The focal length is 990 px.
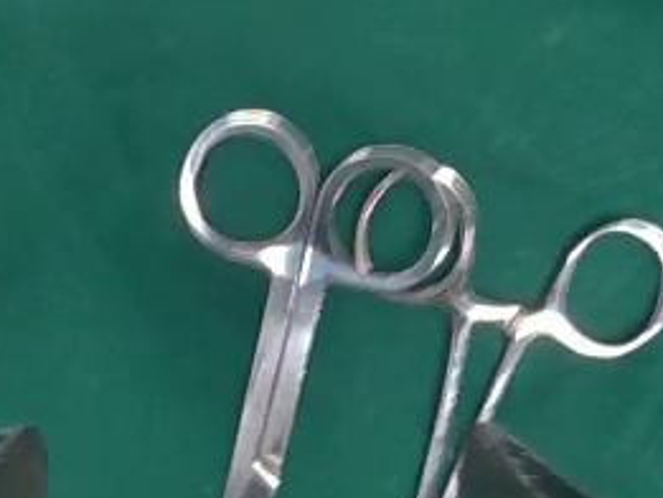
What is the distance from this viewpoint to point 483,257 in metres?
0.204

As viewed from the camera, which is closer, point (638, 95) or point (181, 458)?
point (638, 95)

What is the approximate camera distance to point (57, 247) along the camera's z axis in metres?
0.203

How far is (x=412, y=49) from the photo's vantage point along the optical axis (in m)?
0.192

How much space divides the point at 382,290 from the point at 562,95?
0.173ft

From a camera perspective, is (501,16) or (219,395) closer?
(501,16)

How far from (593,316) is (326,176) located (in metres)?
0.063

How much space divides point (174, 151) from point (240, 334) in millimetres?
41

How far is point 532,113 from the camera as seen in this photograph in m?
0.196

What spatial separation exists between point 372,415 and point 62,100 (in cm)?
9.2

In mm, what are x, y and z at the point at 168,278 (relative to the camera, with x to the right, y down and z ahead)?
(-34, 6, 205)

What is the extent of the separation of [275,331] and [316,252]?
1.9cm

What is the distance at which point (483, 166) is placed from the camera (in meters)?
0.199

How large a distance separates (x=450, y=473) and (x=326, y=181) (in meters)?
0.070

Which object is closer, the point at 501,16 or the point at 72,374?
the point at 501,16

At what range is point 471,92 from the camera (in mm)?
195

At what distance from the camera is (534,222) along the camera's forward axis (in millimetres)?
202

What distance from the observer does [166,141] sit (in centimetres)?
19.7

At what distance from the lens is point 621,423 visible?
0.214m

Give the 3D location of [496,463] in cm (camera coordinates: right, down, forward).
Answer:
(2.1, 2.7, 12.5)

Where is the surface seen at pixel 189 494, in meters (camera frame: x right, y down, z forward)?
(-0.032, 0.055, 0.219)
